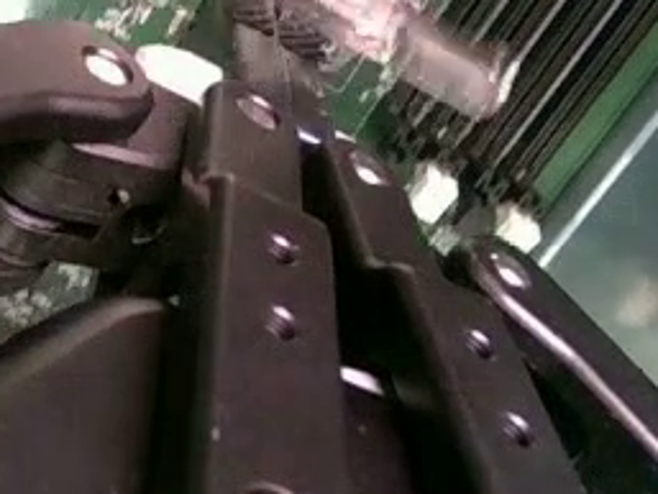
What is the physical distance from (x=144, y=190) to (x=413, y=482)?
4.4 cm

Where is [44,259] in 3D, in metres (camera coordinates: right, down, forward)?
(-0.031, 0.002, 0.109)

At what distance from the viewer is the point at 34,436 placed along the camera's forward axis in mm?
70

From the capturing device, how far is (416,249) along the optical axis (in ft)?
0.379

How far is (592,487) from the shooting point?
4.43 inches

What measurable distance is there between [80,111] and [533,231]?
12.9 cm

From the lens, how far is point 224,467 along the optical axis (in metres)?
0.067

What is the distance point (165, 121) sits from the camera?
0.393ft

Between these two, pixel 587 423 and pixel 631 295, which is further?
pixel 631 295

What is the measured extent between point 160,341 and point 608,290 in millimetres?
141

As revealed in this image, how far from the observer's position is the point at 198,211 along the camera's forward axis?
0.098m

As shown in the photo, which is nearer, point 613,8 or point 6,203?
point 6,203

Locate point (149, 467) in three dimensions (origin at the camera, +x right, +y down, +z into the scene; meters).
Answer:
(-0.013, 0.015, 0.073)

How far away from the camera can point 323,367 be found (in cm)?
8.3

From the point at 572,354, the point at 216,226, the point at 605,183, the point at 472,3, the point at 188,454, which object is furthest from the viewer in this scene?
the point at 605,183

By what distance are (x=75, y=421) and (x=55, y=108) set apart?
38 mm

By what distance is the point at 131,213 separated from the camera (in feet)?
0.368

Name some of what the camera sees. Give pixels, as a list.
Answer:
- shiny bar [410,37]
